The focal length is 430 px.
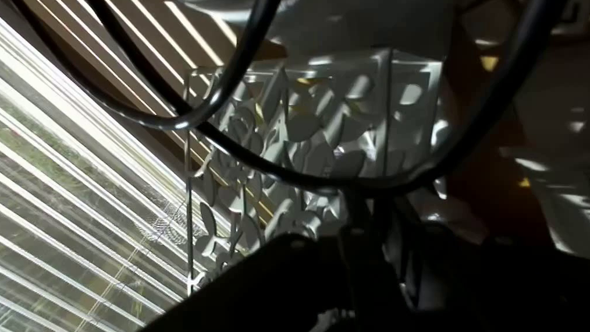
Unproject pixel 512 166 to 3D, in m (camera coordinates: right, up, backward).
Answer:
(0.110, 0.000, -0.214)

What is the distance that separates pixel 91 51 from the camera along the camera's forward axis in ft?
1.239

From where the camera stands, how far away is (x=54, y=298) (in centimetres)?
43.9

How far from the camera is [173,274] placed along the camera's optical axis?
515mm

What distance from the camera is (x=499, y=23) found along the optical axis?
0.164m

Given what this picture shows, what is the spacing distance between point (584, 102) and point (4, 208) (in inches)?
18.08

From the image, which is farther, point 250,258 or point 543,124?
point 543,124

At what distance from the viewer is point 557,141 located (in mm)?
189

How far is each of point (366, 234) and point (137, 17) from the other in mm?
250

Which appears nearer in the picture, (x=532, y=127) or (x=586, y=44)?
(x=586, y=44)

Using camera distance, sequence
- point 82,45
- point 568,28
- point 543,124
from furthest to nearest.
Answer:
point 82,45 > point 543,124 > point 568,28

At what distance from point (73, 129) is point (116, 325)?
22.0cm

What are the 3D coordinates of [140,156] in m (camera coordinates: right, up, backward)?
(-0.171, 0.010, -0.475)

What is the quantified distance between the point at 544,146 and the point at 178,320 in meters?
0.178

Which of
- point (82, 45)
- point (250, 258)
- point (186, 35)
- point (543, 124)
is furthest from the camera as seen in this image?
point (82, 45)

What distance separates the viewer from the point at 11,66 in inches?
15.66

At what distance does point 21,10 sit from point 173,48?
0.180 meters

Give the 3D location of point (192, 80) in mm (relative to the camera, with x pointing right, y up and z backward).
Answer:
(-77, 64, -318)

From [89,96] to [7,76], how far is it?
0.071 meters

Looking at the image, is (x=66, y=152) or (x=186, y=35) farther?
(x=66, y=152)

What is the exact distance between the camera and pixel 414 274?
133mm

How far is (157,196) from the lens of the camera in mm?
494

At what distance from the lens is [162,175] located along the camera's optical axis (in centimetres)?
49.2
